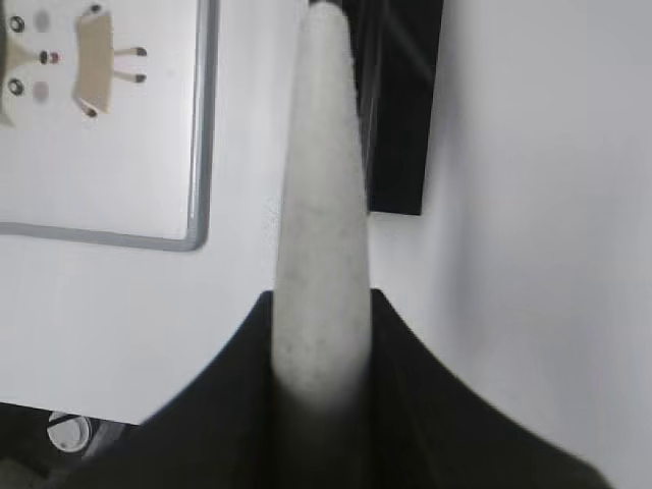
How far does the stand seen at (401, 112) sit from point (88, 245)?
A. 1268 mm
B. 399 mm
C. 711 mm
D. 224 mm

D

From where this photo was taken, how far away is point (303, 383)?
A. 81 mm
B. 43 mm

A

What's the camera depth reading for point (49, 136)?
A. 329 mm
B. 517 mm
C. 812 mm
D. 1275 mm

A

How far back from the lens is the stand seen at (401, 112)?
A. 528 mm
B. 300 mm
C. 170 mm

B

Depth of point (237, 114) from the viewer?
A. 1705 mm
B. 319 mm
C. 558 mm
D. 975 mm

B

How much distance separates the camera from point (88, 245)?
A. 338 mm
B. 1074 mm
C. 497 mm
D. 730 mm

A

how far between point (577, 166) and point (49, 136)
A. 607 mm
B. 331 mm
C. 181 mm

B

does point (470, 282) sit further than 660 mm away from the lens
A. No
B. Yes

A

